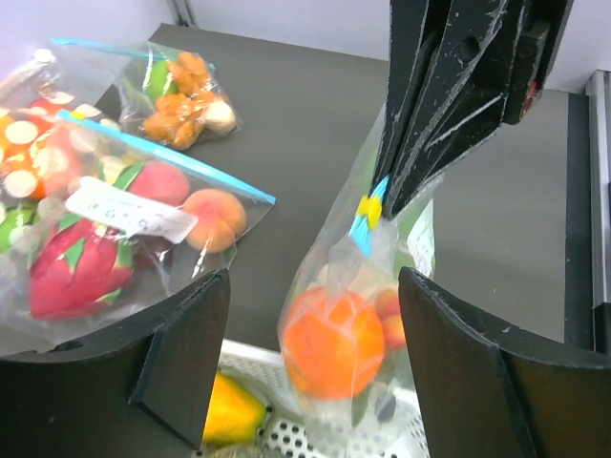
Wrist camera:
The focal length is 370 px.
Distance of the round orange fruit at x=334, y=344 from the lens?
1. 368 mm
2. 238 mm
2
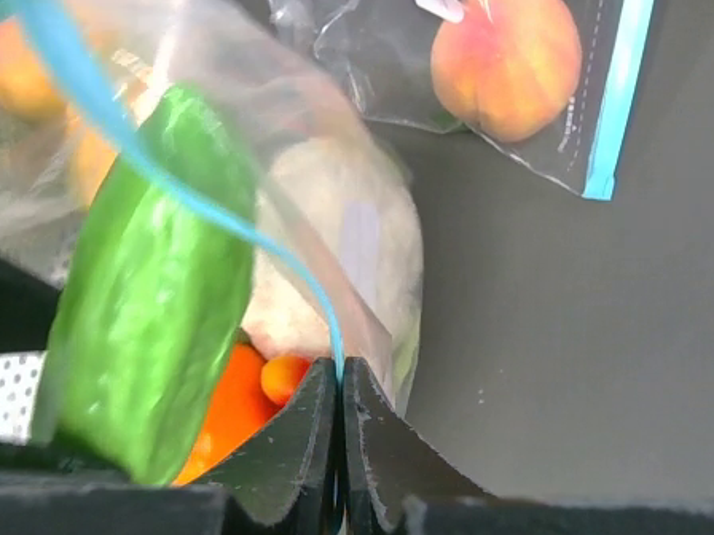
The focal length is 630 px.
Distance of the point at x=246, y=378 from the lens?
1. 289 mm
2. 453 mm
1
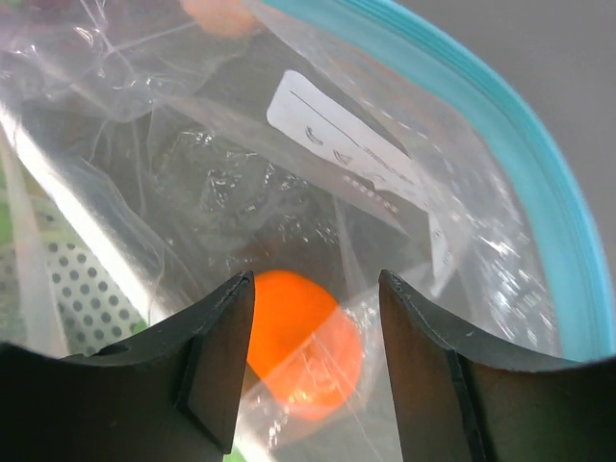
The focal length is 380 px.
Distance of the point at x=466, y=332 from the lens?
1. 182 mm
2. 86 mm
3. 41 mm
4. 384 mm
2
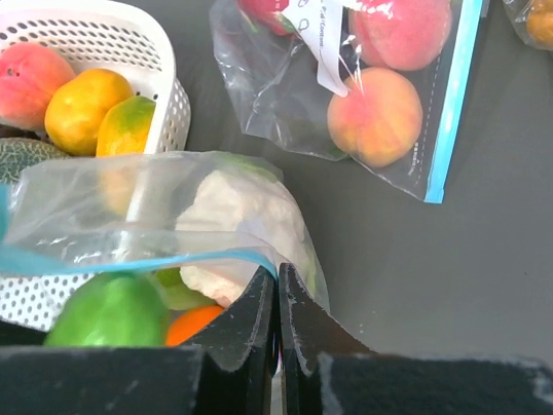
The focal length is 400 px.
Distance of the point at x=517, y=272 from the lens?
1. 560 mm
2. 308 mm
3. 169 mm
2
